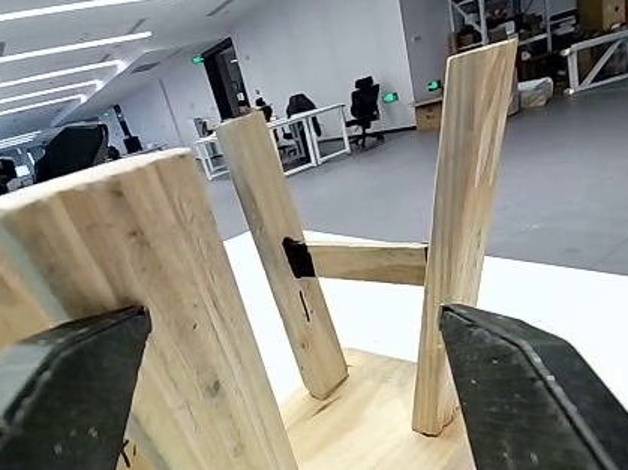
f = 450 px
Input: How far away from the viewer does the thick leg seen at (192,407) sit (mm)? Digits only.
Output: 118
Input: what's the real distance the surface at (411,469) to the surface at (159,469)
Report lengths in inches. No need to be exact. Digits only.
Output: 7
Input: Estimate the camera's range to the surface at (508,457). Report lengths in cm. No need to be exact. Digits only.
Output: 7
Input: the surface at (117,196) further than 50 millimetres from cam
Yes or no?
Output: yes
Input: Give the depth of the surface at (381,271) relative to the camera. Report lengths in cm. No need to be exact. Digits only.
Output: 27
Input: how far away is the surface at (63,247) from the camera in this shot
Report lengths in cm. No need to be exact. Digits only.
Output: 9
